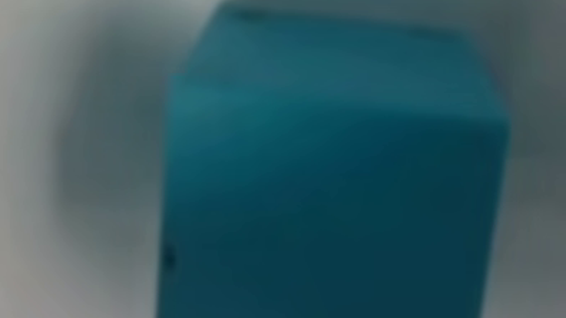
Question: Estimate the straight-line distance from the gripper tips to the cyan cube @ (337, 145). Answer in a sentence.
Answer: The gap between the jaw tips and the cyan cube @ (337, 145) is about 0.028m.

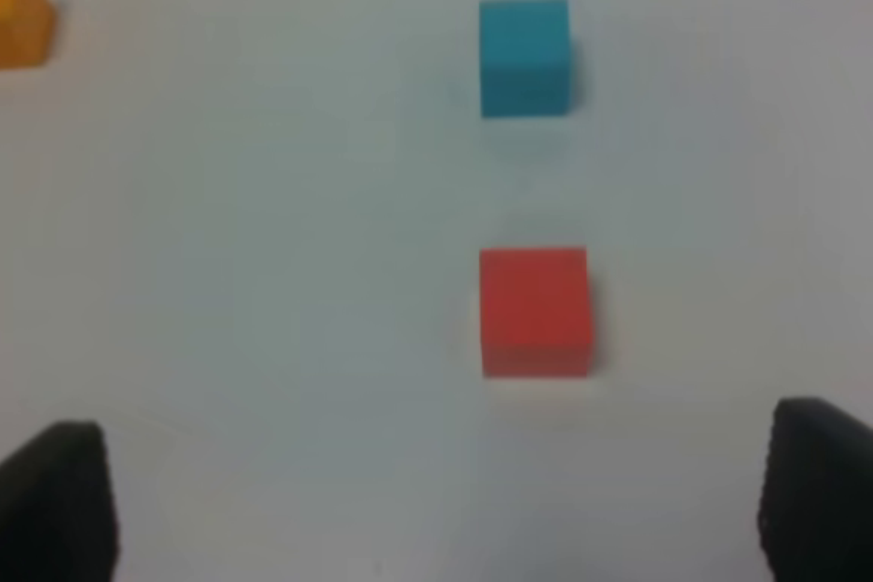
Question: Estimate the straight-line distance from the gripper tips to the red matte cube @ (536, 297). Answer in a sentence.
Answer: The gap between the jaw tips and the red matte cube @ (536, 297) is about 0.220m.

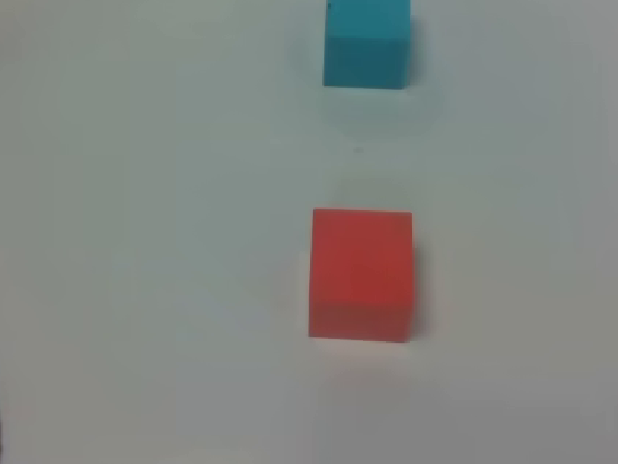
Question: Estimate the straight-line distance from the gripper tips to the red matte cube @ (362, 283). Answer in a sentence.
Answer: The gap between the jaw tips and the red matte cube @ (362, 283) is about 0.227m.

